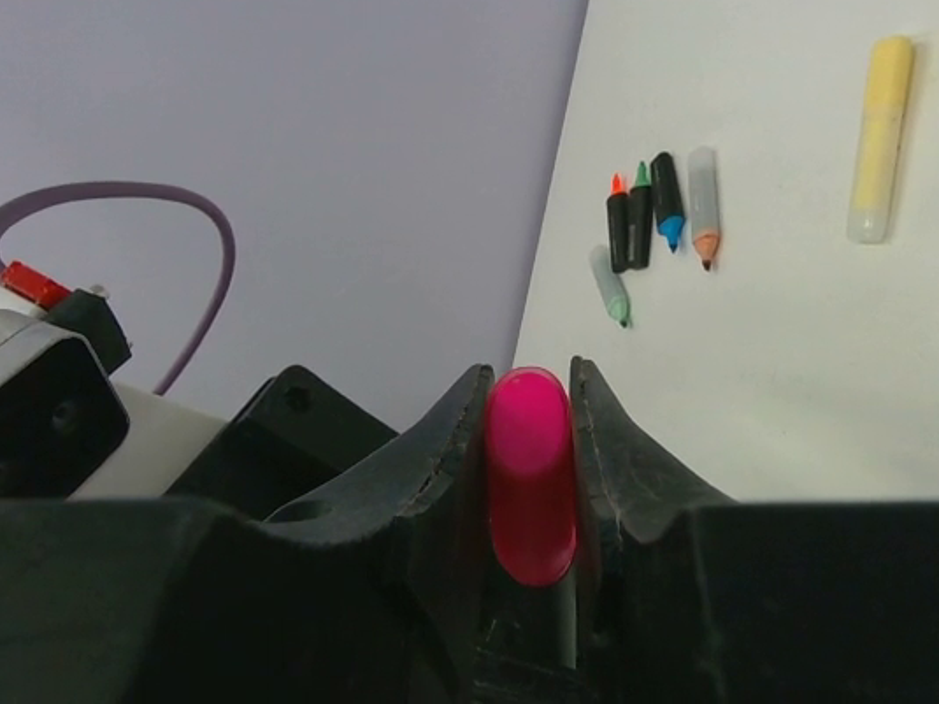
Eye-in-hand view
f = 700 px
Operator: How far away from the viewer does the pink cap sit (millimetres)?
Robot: 120mm
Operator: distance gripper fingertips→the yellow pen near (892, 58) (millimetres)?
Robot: 335mm
